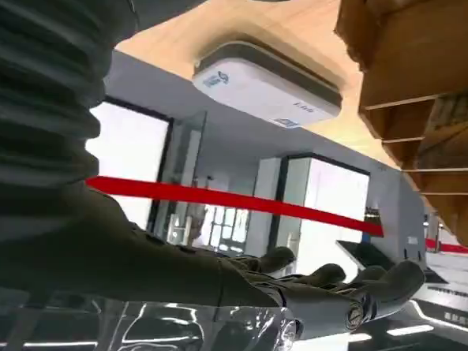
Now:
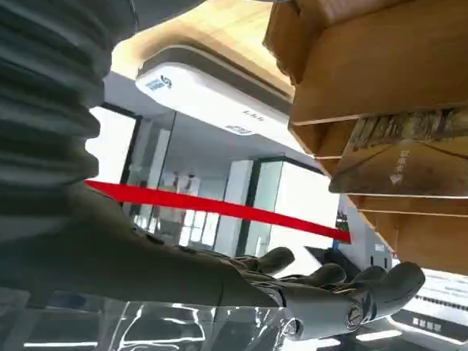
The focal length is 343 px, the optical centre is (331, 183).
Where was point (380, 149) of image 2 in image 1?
[465, 126]
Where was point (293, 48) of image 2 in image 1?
[362, 34]
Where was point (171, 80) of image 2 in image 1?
[228, 75]
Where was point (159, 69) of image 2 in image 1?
[217, 65]
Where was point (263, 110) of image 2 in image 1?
[314, 101]
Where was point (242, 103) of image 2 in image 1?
[295, 96]
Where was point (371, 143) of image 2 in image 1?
[454, 121]
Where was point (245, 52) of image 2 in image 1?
[301, 45]
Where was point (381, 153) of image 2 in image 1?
[467, 129]
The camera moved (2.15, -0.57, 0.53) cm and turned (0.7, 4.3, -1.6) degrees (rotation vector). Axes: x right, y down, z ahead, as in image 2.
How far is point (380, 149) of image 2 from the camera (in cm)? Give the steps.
In image 1: (465, 126)
Lens distortion: small
Without the rotation = (465, 126) rotated by (-0.7, -4.3, 1.6) degrees = (437, 135)
Disparity in x = 437 - 380 = 57 px
Pixels from centre = 437 - 331 = 106 px
Depth = (focal length · move right - pixels from centre · move ahead) / disparity = (343 · 2.15 - 106 · 0.53) / 57 = (737.45 - 56.18) / 57 = 681.27 / 57 = 12.0 cm
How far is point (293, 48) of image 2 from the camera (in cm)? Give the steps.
In image 1: (362, 34)
Lens distortion: small
Without the rotation = (362, 34) rotated by (-0.7, -4.3, 1.6) degrees = (340, 40)
Disparity in x = 340 - 293 = 47 px
Pixels from centre = 340 - 331 = 9 px
Depth = (focal length · move right - pixels from centre · move ahead) / disparity = (343 · 2.15 - 9 · 0.53) / 47 = (737.45 - 4.77) / 47 = 732.68 / 47 = 15.6 cm
